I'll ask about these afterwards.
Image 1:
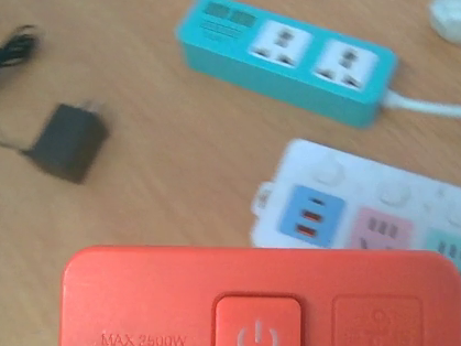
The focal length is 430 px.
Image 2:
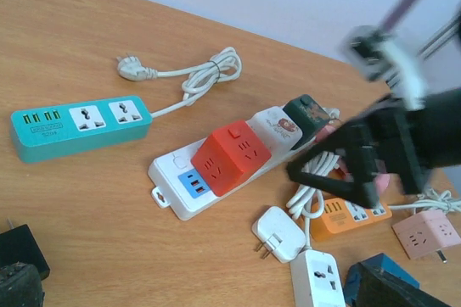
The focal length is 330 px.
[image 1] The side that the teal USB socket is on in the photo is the right.
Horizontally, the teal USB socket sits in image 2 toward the left.
